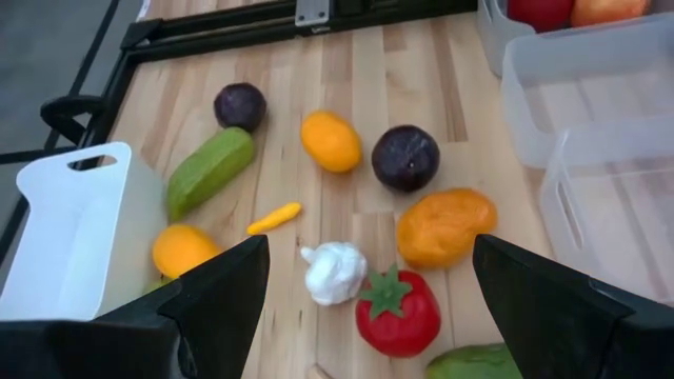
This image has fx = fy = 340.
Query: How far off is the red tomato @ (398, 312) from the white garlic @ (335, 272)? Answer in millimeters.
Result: It's about 66 mm.
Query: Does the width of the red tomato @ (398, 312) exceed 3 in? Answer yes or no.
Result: no
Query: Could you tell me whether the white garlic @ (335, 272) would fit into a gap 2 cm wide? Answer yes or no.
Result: no
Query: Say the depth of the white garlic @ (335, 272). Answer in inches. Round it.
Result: Close to 12 in.
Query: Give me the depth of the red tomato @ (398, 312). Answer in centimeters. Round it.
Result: Somewhere near 25 cm.
